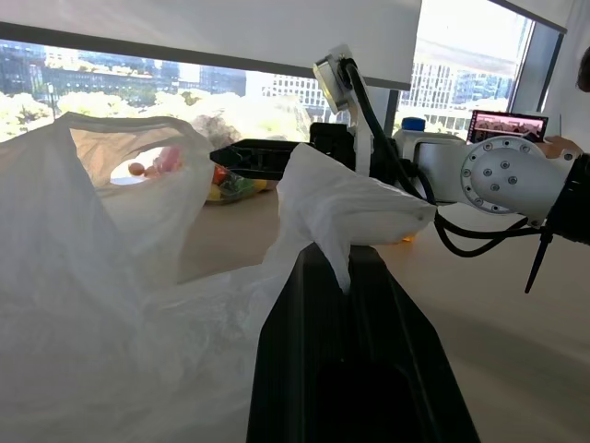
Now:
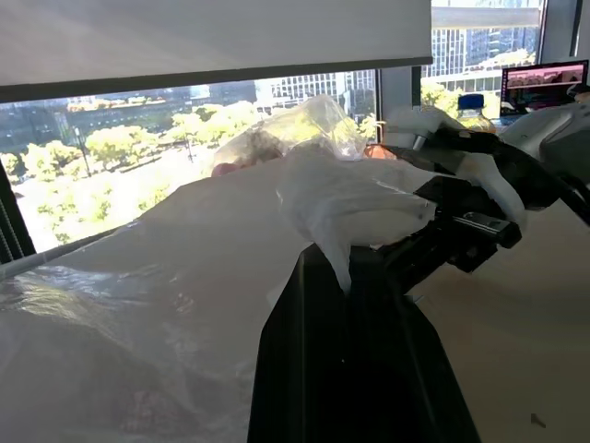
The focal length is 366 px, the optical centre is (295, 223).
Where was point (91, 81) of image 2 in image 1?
[73, 40]
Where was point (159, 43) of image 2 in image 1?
[151, 18]
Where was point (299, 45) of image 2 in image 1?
[290, 49]
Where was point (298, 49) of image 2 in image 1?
[289, 53]
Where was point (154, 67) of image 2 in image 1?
[141, 40]
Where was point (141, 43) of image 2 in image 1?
[132, 14]
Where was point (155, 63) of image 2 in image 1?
[143, 36]
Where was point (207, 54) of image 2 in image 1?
[198, 39]
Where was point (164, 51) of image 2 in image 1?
[154, 26]
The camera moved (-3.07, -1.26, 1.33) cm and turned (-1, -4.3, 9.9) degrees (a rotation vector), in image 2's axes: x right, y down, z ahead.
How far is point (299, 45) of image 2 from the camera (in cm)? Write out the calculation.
Match in image 1: (290, 49)
Lens distortion: small
Corrected for the turn = (290, 49) rotated by (1, 4.3, -9.9) degrees = (287, 42)
Disparity in x = 287 − 299 = -12 px
Pixels from centre = 287 − 295 = -8 px
Depth = (focal length × move right − pixels from centre × move ahead) / disparity = (366 × (-3.07) − (-8) × 1.33) / (-12) = (-1123.62 − (-10.64)) / (-12) = -1112.98 / (-12) = 92.7 cm
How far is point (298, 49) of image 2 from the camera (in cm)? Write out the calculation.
Match in image 1: (289, 53)
Lens distortion: small
Corrected for the turn = (289, 53) rotated by (1, 4.3, -9.9) degrees = (286, 47)
Disparity in x = 286 − 298 = -12 px
Pixels from centre = 286 − 295 = -9 px
Depth = (focal length × move right − pixels from centre × move ahead) / disparity = (366 × (-3.07) − (-9) × 1.33) / (-12) = (-1123.62 − (-11.97)) / (-12) = -1111.65 / (-12) = 92.6 cm
